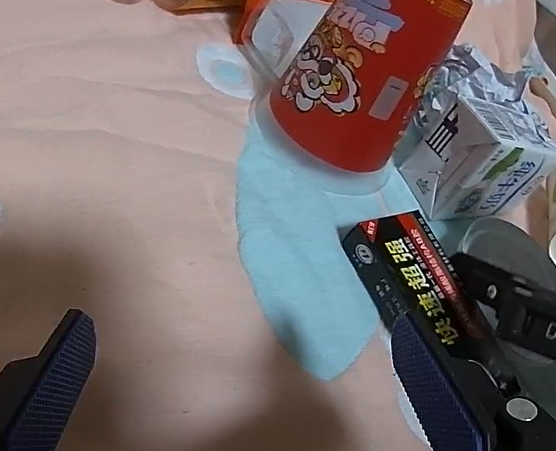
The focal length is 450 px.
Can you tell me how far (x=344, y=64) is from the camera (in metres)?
0.198

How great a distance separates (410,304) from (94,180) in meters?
0.139

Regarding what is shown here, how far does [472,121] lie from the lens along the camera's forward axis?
223 millimetres

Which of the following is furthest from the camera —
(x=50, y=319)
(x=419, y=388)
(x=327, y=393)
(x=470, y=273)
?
(x=470, y=273)

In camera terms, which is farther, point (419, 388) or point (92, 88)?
point (92, 88)

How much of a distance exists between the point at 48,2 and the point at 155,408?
243mm

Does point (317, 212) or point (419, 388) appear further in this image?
point (317, 212)

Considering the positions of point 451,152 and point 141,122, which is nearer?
point 141,122

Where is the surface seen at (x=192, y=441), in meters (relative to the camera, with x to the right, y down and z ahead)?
(-0.025, 0.068, 0.129)

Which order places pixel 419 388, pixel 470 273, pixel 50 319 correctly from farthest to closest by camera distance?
pixel 470 273
pixel 50 319
pixel 419 388

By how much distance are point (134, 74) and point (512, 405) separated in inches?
8.81

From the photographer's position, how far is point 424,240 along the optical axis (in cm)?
21.1

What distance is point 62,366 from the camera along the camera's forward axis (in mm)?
90

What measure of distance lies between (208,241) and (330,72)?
97 mm

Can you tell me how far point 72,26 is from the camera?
226 millimetres

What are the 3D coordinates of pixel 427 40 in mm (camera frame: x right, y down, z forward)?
(68, -81, 184)

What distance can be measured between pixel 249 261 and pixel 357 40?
0.355 ft

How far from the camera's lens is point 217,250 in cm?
17.9

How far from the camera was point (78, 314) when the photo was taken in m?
0.102

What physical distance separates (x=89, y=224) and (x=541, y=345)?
0.185 metres

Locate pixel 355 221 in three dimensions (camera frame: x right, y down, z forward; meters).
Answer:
(0.039, -0.002, 0.228)

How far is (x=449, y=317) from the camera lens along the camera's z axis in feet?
0.611

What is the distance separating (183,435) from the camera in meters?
0.129
